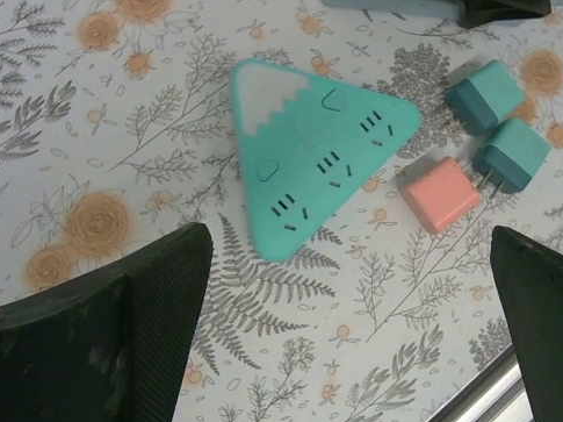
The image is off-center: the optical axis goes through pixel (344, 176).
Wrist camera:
(1) Please state where the socket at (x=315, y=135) is relative to the camera as three numbers (x, y, z) in inches, using axes x right, y down, z forward.
Solution: -0.8, -1.1, 12.1
(2) Report x, y, z in inches for the pink plug, relative to the camera, with axes x right, y down, z forward.
Solution: 2.8, 0.5, 12.9
